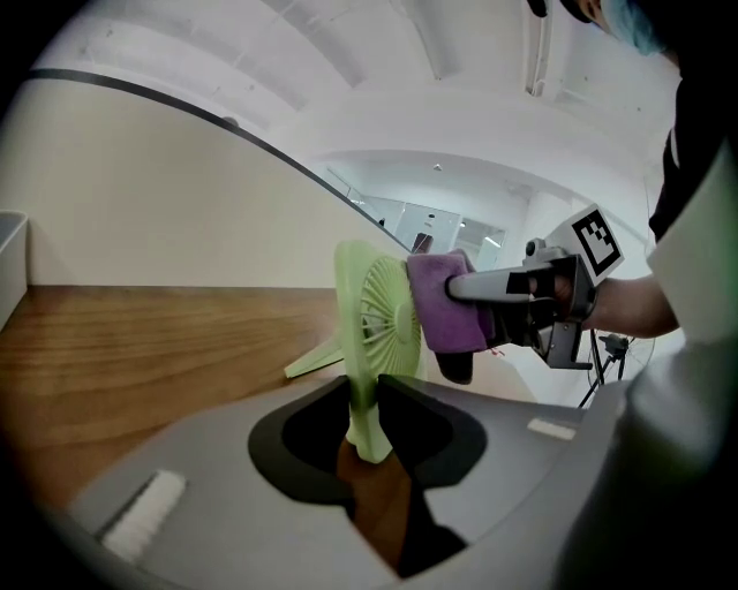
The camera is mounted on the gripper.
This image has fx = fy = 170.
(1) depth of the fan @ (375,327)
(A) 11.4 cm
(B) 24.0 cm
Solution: A
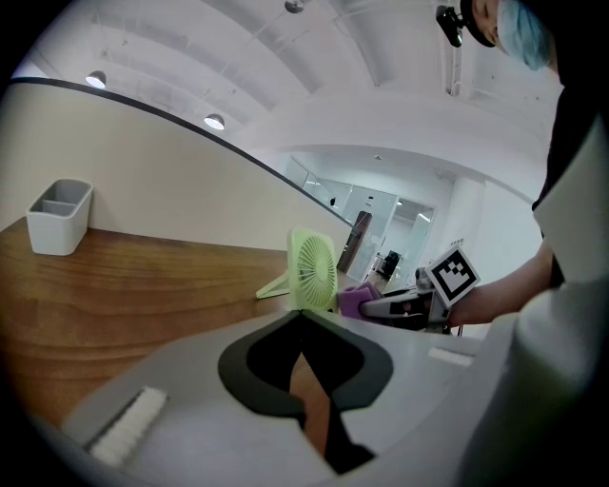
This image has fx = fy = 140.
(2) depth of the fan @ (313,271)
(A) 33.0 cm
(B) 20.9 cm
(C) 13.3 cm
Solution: B
